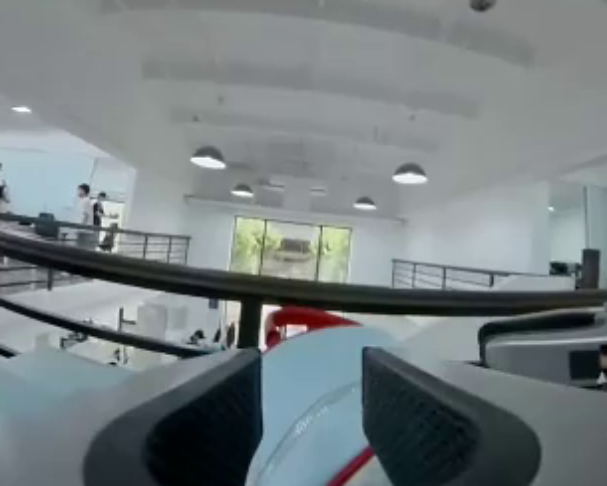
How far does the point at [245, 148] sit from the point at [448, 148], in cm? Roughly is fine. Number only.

470

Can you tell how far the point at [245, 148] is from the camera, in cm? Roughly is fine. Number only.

695

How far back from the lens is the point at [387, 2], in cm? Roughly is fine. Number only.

266

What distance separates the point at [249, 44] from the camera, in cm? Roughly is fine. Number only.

369

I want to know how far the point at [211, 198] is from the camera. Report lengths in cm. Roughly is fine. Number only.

791

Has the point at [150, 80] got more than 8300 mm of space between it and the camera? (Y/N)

N

